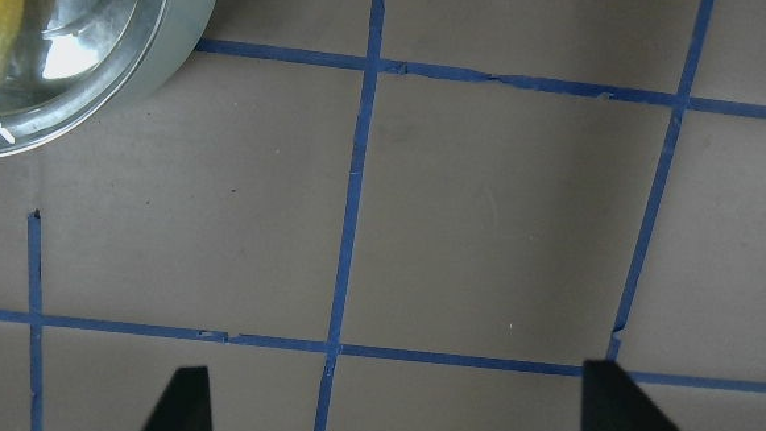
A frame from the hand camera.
Prompt: Ignoring left-right and up-down, how far ahead of the fingers along the gripper's axis is the pot at (x=178, y=24)?
Response: Roughly 20.2 centimeters

Prompt: Aligning with the pot at (x=178, y=24). Lateral correction? Vertical correction?
Response: Left: 10.8 centimeters / up: 11.1 centimeters

